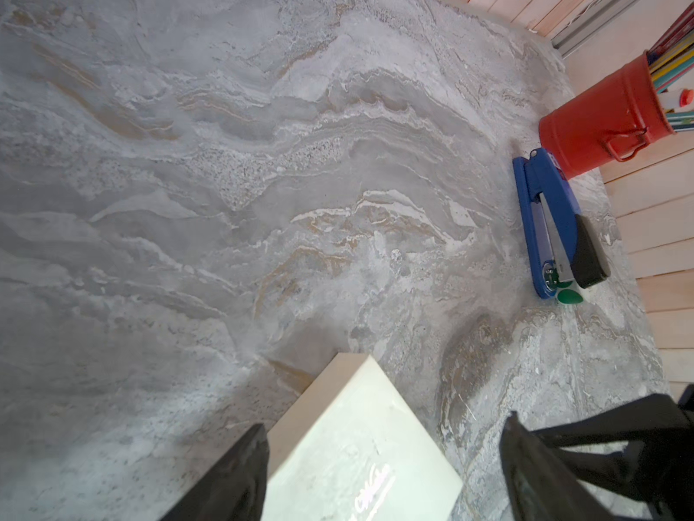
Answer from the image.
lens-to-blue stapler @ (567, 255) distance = 0.29 m
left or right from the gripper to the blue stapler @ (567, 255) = Right
